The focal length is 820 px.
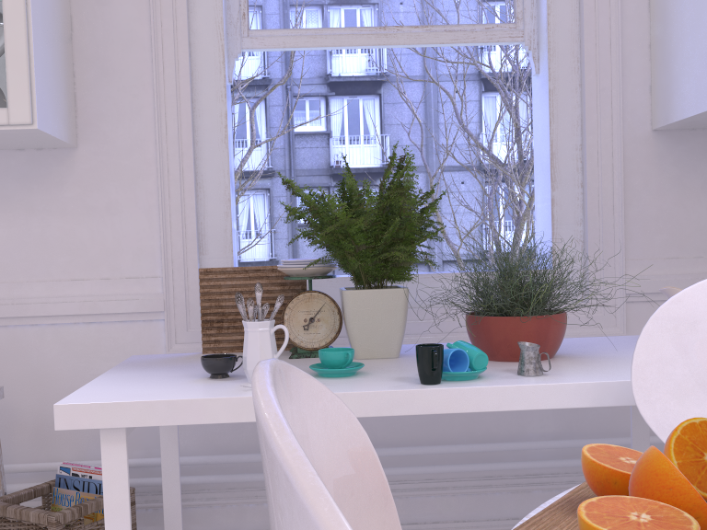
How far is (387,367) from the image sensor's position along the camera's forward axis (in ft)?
6.10

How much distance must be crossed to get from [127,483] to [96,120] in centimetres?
133

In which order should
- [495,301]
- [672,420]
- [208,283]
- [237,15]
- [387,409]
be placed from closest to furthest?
[672,420], [387,409], [495,301], [208,283], [237,15]

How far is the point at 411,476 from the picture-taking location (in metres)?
2.59

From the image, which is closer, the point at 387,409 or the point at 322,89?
the point at 387,409

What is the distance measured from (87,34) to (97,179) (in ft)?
1.45

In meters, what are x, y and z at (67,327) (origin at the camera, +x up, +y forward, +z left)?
(-0.19, 2.51, 0.89)

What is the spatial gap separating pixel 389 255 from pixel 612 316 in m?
1.02

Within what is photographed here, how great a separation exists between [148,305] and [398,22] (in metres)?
1.22

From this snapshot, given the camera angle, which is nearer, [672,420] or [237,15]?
[672,420]

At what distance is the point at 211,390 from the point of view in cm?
162

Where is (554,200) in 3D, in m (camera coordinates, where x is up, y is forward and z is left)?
(0.21, 2.64, -0.64)

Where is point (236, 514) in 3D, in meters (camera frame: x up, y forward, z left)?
(-0.79, 2.54, 0.37)

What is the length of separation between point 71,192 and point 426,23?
127 cm

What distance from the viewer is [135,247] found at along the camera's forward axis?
252cm

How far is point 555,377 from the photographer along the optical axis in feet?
5.41

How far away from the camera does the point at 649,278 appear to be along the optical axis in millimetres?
2610

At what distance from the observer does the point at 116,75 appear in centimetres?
251

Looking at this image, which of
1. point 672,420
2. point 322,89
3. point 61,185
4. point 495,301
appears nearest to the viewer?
point 672,420

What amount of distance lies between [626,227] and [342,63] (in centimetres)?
365

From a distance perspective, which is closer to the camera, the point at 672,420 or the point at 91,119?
the point at 672,420

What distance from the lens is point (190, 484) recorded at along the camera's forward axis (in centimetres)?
248

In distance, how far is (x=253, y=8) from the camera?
2.68 metres
